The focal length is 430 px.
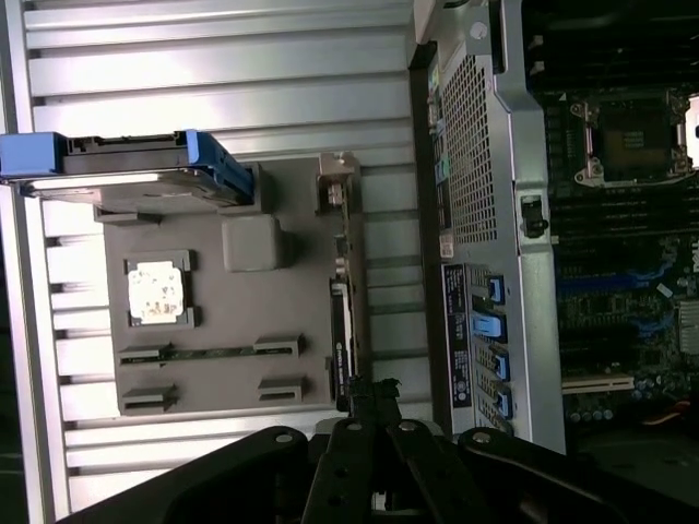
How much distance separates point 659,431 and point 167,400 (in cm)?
39.2

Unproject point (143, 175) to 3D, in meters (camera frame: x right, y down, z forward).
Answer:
(-0.102, -0.046, 0.214)

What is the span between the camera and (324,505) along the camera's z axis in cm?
7.3

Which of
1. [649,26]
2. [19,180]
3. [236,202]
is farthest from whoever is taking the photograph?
[649,26]

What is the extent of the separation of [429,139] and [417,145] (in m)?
0.011

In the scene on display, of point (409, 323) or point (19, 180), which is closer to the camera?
point (19, 180)

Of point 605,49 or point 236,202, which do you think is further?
point 605,49

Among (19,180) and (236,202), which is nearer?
(19,180)

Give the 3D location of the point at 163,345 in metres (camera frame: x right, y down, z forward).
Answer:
(-0.153, 0.065, 0.353)

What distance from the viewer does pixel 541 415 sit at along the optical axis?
7.97 inches

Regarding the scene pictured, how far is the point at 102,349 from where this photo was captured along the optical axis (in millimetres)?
367

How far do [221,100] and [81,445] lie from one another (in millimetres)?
322

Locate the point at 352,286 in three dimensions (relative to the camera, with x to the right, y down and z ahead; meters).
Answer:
(0.003, 0.013, 0.294)

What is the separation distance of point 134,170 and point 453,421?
0.298 m

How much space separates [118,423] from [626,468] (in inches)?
15.78

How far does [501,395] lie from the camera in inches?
8.92

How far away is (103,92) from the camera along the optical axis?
36.2 centimetres

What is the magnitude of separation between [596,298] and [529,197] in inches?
8.04

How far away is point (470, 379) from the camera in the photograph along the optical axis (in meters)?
0.354

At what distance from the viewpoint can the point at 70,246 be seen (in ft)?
1.193

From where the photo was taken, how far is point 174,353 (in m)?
0.350

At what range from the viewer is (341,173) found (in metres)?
0.242

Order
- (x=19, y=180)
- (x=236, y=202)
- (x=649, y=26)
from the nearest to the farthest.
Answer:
(x=19, y=180), (x=236, y=202), (x=649, y=26)
